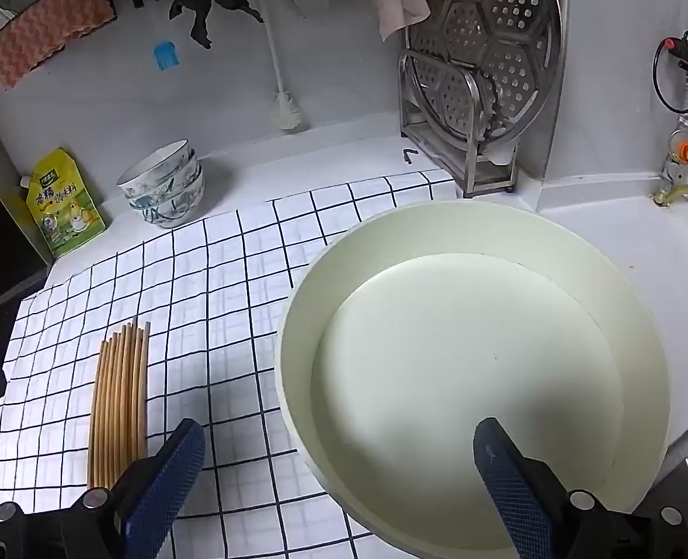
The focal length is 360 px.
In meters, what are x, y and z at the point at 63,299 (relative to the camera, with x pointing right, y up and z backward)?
(-0.405, -0.012, -0.406)

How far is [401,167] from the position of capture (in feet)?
1.693

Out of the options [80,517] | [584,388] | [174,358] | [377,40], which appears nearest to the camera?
[80,517]

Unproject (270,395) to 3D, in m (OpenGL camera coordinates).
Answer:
(-0.062, -0.096, -0.285)

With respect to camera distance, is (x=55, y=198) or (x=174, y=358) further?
(x=55, y=198)

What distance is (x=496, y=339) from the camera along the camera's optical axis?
27.2 centimetres

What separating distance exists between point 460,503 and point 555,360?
14.0 centimetres

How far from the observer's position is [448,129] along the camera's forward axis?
0.449m

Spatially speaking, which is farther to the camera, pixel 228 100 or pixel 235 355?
pixel 228 100

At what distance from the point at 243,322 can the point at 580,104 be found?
1.517 feet

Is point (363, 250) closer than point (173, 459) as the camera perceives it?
No

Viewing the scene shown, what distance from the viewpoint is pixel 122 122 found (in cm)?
45.1

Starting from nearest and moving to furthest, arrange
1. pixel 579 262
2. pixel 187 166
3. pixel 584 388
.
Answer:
1. pixel 584 388
2. pixel 579 262
3. pixel 187 166

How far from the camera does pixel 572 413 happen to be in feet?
0.715

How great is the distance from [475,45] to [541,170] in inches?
6.94

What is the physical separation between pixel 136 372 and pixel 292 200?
267mm

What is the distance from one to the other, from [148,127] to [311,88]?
0.858ft

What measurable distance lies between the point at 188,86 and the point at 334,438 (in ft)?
1.695

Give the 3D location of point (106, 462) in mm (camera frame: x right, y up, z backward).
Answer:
(-220, -158, -244)

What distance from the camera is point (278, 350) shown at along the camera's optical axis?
0.724 feet

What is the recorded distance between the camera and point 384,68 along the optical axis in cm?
51.3

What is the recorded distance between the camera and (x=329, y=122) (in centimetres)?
56.0

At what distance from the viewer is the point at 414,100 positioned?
1.693 ft
